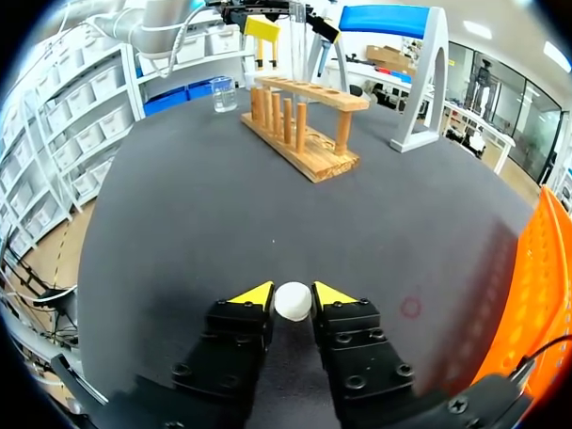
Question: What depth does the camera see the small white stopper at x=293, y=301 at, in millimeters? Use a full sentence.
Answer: The camera sees the small white stopper at x=293, y=301 at a depth of 93 mm.

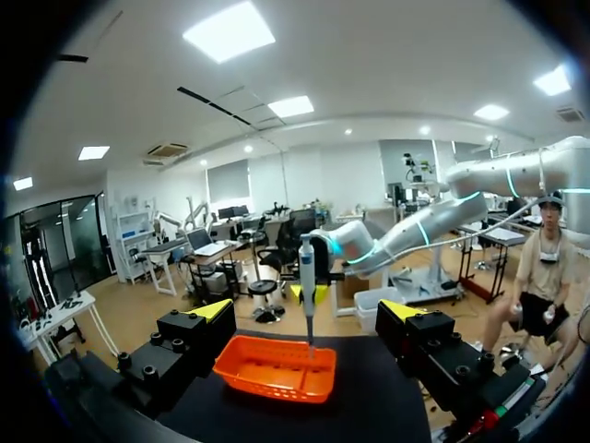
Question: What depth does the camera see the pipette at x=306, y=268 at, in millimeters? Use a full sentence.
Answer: The camera sees the pipette at x=306, y=268 at a depth of 309 mm.

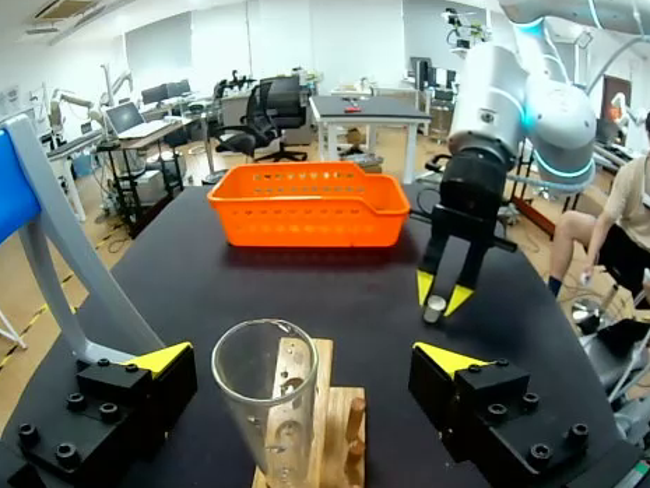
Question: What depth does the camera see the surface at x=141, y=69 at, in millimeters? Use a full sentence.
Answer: The camera sees the surface at x=141, y=69 at a depth of 4269 mm.

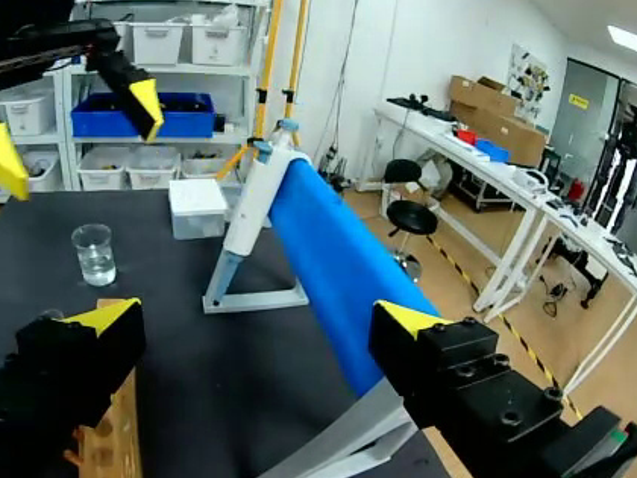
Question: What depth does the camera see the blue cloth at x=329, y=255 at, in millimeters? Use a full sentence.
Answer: The camera sees the blue cloth at x=329, y=255 at a depth of 223 mm.

